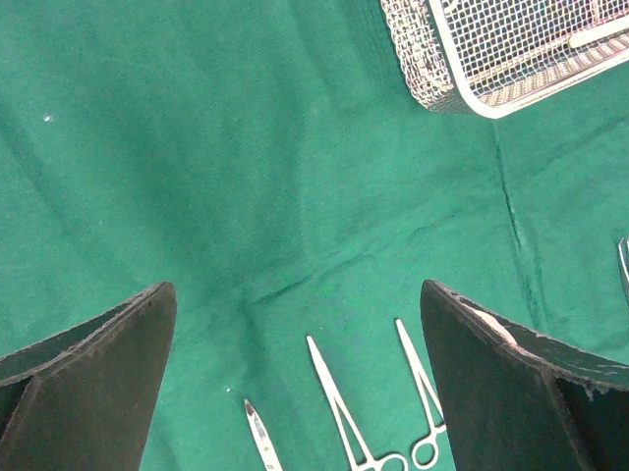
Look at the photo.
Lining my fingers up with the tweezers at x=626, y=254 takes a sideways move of twelve inches to the right.
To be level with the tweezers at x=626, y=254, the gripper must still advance six inches.
